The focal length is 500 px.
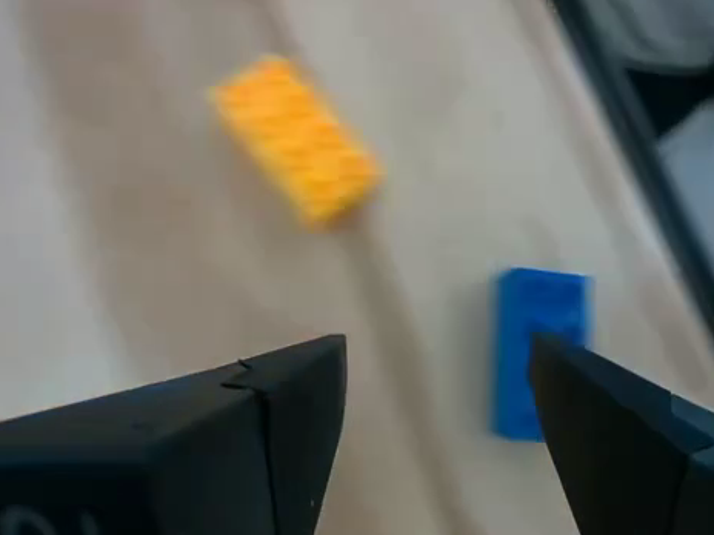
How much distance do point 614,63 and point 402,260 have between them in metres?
0.161

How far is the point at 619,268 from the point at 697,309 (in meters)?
0.044

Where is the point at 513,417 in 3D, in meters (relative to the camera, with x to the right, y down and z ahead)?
(0.060, 0.058, 0.188)

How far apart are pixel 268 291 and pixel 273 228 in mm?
27

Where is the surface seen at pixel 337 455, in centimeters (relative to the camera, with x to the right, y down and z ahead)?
(-0.7, 7.3, 19.4)

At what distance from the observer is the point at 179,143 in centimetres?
21.9

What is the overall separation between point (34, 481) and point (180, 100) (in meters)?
0.214

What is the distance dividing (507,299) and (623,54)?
158 millimetres

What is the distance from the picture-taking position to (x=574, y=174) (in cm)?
23.6

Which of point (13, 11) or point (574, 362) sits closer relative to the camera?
point (574, 362)

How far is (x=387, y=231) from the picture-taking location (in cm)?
21.9

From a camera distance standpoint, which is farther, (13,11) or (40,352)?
(13,11)

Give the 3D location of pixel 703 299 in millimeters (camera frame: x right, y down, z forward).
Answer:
(167, 15, 226)

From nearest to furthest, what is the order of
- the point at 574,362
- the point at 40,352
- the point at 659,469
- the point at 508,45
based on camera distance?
the point at 659,469 < the point at 574,362 < the point at 40,352 < the point at 508,45

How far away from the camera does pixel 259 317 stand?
20.4 centimetres

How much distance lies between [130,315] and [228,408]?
0.159 metres

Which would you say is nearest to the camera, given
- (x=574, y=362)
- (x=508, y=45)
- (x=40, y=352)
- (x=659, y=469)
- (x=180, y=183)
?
(x=659, y=469)

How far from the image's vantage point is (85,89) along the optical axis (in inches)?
8.68

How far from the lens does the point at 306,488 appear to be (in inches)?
2.97

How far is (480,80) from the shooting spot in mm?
243

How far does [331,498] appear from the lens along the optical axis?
0.190 m

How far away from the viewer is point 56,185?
20.9 cm

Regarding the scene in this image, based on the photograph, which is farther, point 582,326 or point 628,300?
point 628,300
